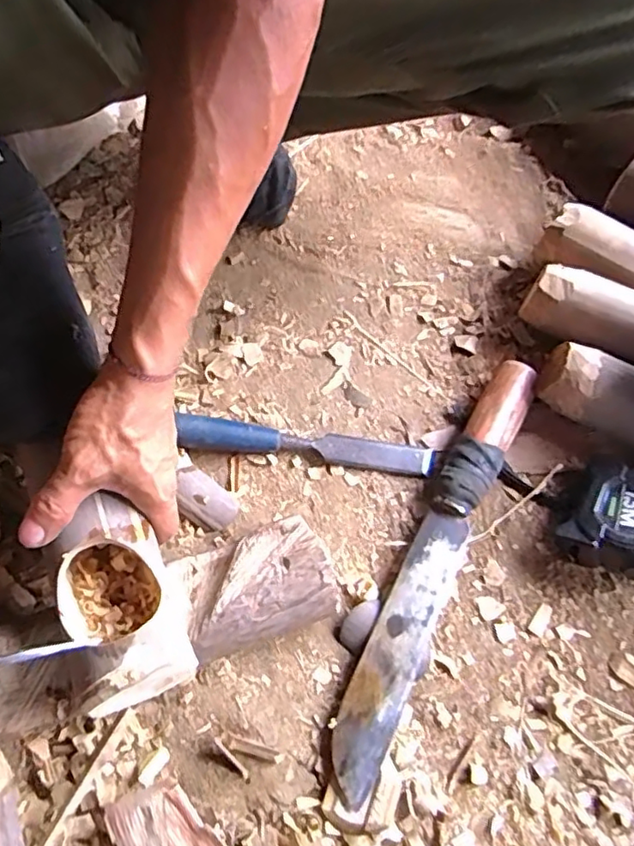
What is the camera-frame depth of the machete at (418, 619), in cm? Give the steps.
Edge pixels: (514, 361), (340, 802)
True size parallel to the image plane: about 35.1 cm
Size in the image = sqrt((514 - 340)^2 + (802 - 361)^2) = 474 px
Focal length: about 610 px
Depth = focal length * true size / size in the image = 610 * 35.1 / 474 = 45.2 cm
